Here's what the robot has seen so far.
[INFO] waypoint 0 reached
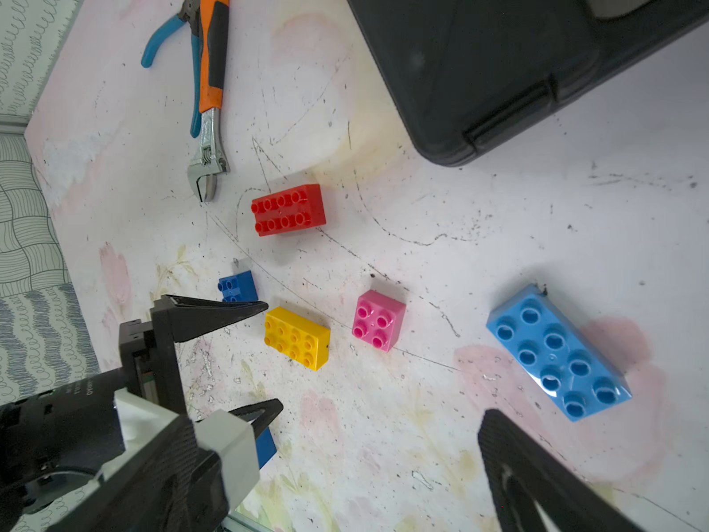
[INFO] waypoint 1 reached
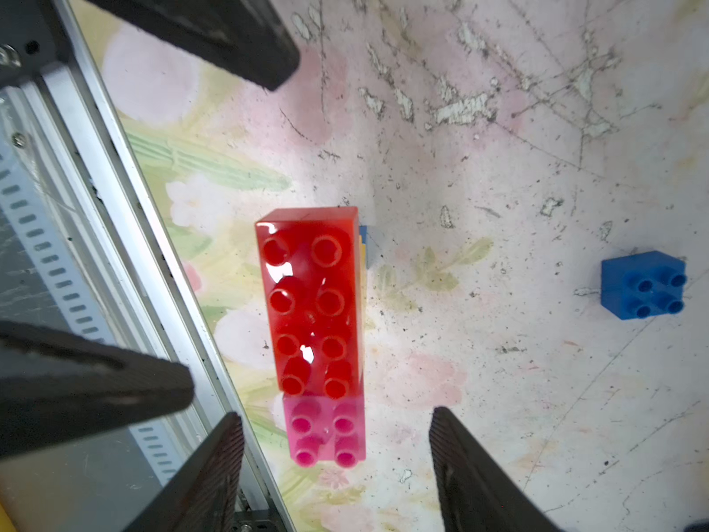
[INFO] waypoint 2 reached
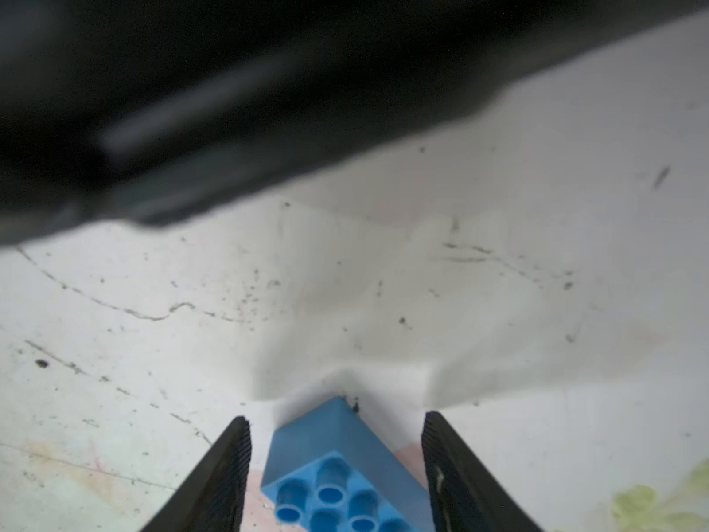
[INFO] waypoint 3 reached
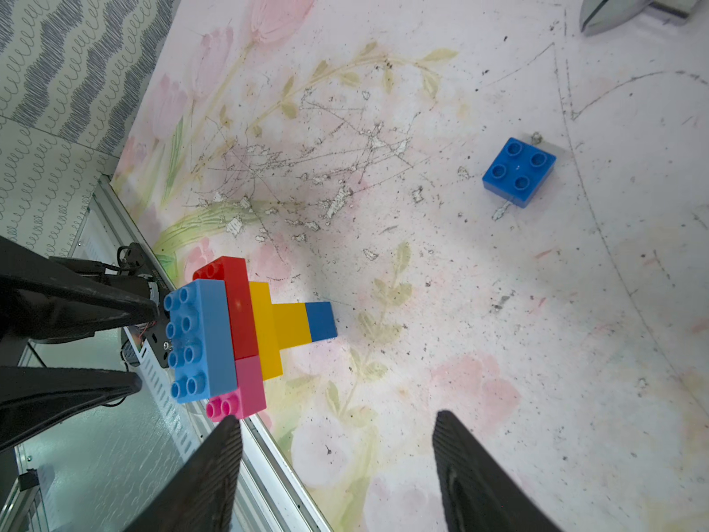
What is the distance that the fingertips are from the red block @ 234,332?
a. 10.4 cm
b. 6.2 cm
a.
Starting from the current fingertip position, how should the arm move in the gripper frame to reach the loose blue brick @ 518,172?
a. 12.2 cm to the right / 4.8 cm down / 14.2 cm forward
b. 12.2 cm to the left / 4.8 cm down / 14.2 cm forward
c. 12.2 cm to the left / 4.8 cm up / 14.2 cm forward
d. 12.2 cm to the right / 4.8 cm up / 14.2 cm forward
d.
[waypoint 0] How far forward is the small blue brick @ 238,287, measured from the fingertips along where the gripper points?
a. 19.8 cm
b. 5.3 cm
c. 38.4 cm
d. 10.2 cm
a.
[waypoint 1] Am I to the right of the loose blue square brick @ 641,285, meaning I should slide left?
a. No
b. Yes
a.
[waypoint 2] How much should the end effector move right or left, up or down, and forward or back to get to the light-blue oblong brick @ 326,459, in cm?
0.3 cm to the left / 0.1 cm down / 0.8 cm back
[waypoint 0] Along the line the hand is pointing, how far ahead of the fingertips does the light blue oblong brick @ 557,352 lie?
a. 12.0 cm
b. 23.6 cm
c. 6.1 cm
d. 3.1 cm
c.
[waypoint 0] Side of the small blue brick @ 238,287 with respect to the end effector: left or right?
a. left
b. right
a.
